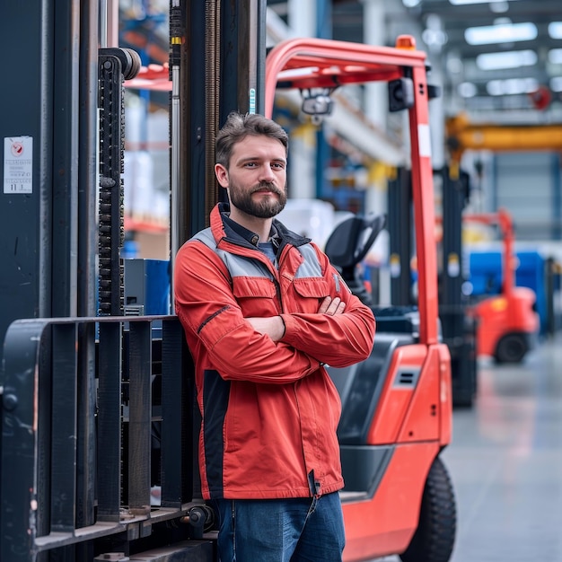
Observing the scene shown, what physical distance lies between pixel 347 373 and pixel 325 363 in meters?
1.89

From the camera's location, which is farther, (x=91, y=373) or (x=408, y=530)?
(x=408, y=530)

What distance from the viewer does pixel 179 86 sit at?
3383 millimetres

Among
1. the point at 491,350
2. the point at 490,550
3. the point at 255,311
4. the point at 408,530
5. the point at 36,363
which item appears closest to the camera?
the point at 36,363

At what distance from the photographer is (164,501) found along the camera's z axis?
9.79 ft

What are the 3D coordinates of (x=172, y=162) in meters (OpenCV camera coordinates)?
(-0.34, -0.37, 3.37)

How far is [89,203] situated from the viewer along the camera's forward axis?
9.20 feet

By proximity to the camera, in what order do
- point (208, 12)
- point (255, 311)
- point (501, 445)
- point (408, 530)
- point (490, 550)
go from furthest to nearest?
point (501, 445)
point (490, 550)
point (408, 530)
point (208, 12)
point (255, 311)

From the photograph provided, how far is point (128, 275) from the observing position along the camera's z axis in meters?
3.43

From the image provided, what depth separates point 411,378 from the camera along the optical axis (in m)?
4.71

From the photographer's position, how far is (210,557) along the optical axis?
3125mm

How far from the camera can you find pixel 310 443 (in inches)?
108

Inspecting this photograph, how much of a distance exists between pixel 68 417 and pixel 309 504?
679mm

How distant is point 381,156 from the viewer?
2128 cm

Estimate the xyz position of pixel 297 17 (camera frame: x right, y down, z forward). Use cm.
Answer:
(24, -388, 1571)

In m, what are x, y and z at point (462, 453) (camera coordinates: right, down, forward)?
(1.61, 1.53, 9.45)

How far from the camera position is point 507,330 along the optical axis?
19406 mm

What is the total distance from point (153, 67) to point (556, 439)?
686 centimetres

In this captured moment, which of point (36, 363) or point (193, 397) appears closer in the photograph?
point (36, 363)

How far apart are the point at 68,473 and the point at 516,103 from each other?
37253mm

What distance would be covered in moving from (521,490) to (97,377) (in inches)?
210

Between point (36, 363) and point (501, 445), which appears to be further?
point (501, 445)

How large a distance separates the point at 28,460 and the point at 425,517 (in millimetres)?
2983
